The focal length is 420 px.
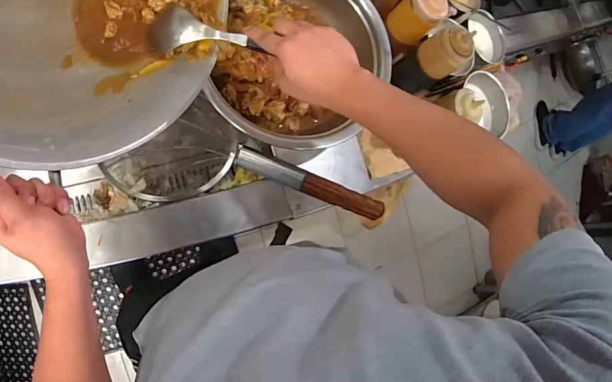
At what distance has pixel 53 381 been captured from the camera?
1.079 feet

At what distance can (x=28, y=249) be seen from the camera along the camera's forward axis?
0.30 m

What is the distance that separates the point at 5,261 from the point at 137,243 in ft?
0.77

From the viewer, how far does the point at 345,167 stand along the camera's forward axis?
74.8 centimetres

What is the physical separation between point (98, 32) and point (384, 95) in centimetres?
40.7

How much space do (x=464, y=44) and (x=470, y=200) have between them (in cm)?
31.1

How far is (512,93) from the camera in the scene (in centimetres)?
84.4

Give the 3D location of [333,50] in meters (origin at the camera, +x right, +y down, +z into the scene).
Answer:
(0.035, -0.155, 0.450)

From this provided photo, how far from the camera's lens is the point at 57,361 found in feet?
1.09

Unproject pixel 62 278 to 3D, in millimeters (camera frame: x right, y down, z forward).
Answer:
(-213, 89, 325)

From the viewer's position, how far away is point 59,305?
1.076 feet

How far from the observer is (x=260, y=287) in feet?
1.28

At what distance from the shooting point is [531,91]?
184.8 cm

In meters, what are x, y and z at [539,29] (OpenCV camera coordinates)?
(0.836, -0.472, 1.168)

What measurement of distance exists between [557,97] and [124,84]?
211.0 cm

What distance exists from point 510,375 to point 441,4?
0.57m

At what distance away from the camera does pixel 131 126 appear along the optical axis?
1.502 ft
